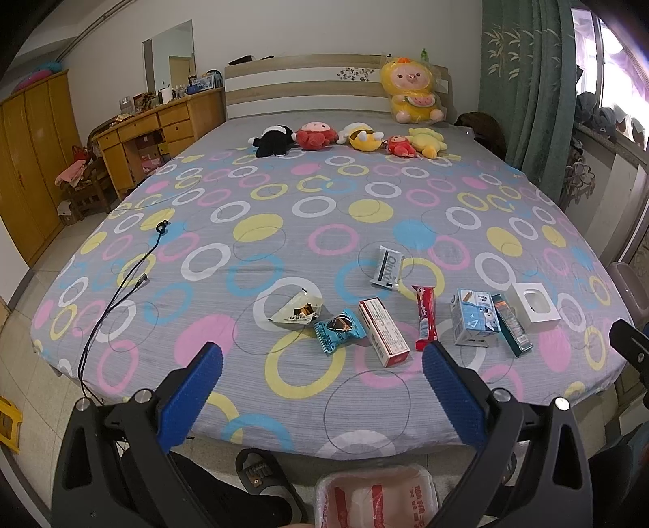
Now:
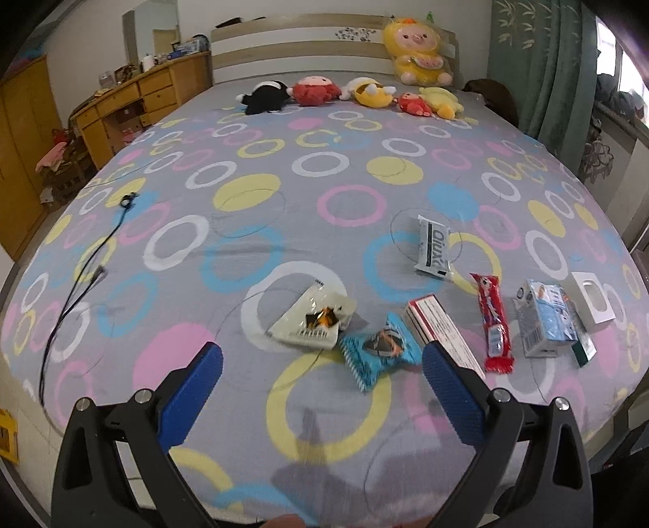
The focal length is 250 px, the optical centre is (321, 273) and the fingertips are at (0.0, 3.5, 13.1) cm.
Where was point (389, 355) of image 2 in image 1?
[341, 331]
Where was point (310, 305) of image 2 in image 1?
[297, 304]
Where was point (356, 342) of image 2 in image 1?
[323, 325]
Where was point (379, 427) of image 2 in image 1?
[335, 377]
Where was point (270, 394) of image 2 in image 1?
[268, 355]
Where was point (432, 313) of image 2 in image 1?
[374, 308]
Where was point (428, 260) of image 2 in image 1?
[380, 276]
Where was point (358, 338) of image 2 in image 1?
[324, 322]
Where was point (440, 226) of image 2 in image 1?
[395, 253]
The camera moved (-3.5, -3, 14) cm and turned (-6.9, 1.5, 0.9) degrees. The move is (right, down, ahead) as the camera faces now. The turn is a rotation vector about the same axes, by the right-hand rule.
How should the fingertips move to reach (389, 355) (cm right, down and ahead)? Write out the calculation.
Same point in image 1: (341, 331)
Lens distortion: too large to triangulate
Estimated depth ≈ 18.7 cm
Right of the camera ≈ 5.4 cm
Down from the camera ≈ 6.6 cm
Offset = (right, down, depth) − fingertips = (5.4, 6.6, 18.7) − (0.0, 3.5, 13.1) = (5.4, 3.1, 5.6) cm
Between the fingers? no
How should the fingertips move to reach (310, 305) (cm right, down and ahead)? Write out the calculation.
Same point in image 1: (297, 304)
Lens distortion: small
With the camera's turn undone = (297, 304) rotated by (6.9, -1.5, -0.9) degrees = (291, 274)
Shift in y = 274 − 305 = -31 px
Pixels from centre = 274 − 273 = 1 px
Depth = (focal length × move down − pixels from centre × move ahead) / shift = (250 × (-3) − 1 × 14) / (-31) = (-750 − 14) / (-31) = -764 / (-31) = 24.6 cm
Right of the camera = (x − centre x) × depth / focal length = (310 − 321) × 24.6 / 250 = -1.1 cm
Down from the camera = (y − centre y) × depth / focal length = (305 − 273) × 24.6 / 250 = 3.1 cm
Offset = (right, down, depth) − fingertips = (-1.1, 3.1, 24.6) − (0.0, 3.5, 13.1) = (-1.1, -0.4, 11.5) cm
Between the fingers? no
